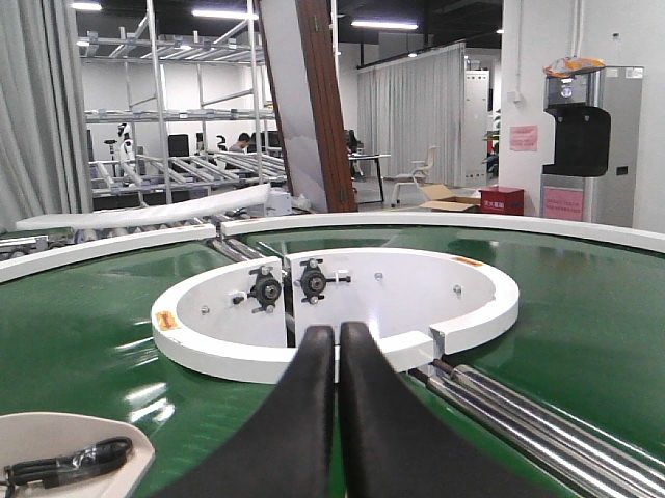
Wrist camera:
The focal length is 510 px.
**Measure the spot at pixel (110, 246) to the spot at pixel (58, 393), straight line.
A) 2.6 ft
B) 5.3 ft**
A) 2.6 ft

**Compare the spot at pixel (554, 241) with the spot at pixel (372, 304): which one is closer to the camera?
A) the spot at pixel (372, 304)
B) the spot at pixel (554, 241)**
A) the spot at pixel (372, 304)

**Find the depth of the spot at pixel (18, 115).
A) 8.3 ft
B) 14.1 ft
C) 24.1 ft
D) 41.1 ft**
A) 8.3 ft

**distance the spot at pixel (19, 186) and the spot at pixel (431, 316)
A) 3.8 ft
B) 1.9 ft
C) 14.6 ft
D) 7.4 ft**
D) 7.4 ft

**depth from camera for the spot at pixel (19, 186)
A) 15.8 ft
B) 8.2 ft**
B) 8.2 ft

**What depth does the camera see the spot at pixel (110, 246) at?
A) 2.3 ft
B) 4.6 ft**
B) 4.6 ft

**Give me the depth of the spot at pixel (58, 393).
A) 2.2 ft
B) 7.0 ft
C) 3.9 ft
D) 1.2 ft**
A) 2.2 ft

